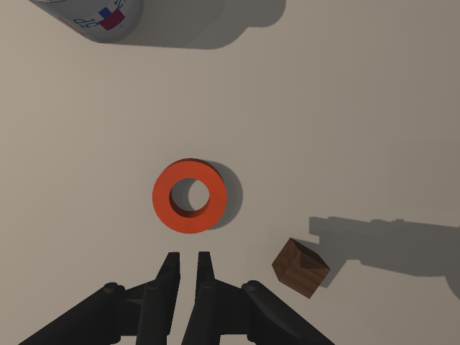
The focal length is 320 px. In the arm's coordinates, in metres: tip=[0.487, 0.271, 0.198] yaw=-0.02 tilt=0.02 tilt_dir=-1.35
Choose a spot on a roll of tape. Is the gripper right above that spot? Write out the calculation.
Roll of tape: pixel (183, 216)
Going straight down, the gripper lands at: (197, 198)
Error right in the image ≈ -0.011 m
Error up in the image ≈ -0.009 m
Image right, in the arm's axes = (cos(yaw), sin(yaw)) = (cos(-0.02), sin(-0.02)) = (1.000, -0.020)
Image up, in the arm's axes = (-sin(yaw), cos(yaw)) = (0.020, 1.000)
Move = error right × image right + error up × image up = -0.011 × (1.000, -0.020) + (-0.009) × (0.020, 1.000) = (-0.011, -0.009) m
New position = tip + move = (0.487, 0.271) + (-0.011, -0.009) = (0.476, 0.262) m
Distance to move = √((-0.011)² + (-0.009)²) = 0.014 m
Lined up (within 0.02 m)? 0.014 < 0.02, so yes
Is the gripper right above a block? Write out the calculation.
Block: pixel (300, 268)
Going straight down, the gripper lands at: (197, 198)
Error right in the image ≈ 0.079 m
Error up in the image ≈ -0.048 m
Image right, in the arm's axes = (cos(yaw), sin(yaw)) = (cos(-0.02), sin(-0.02)) = (1.000, -0.020)
Image up, in the arm's axes = (-sin(yaw), cos(yaw)) = (0.020, 1.000)
Move = error right × image right + error up × image up = 0.079 × (1.000, -0.020) + (-0.048) × (0.020, 1.000) = (0.078, -0.050) m
New position = tip + move = (0.487, 0.271) + (0.078, -0.050) = (0.565, 0.221) m
Distance to move = √(0.078² + (-0.050)²) = 0.093 m
Lined up (within 0.02 m)? 0.093 ≥ 0.02, so no
